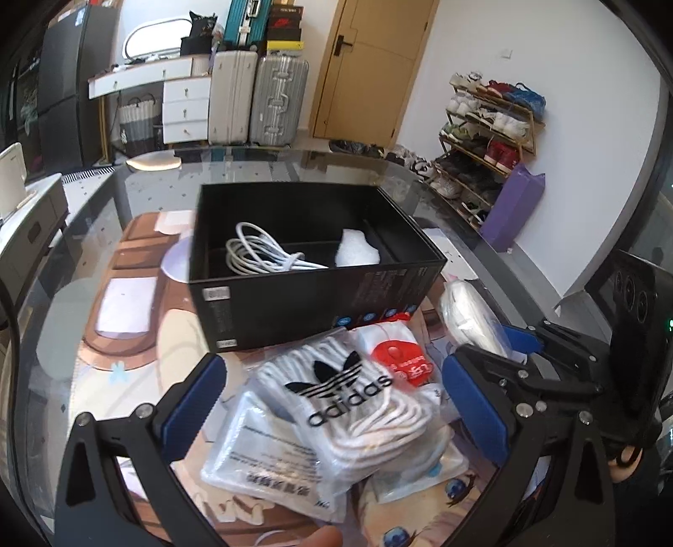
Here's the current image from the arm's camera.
the black box at (311, 290) depth (from camera) ... 15.3 centimetres
the spot at (289, 85) range from camera ... 135.6 centimetres
distance from camera to the spot at (241, 222) ... 22.3 centimetres
the spot at (543, 245) depth from viewpoint ... 117.9 centimetres
closer: the spot at (157, 370) or the spot at (323, 407) ... The spot at (323, 407)
the spot at (245, 308) camera depth ... 14.4 centimetres
camera-to-spot at (218, 341) distance ... 15.8 centimetres
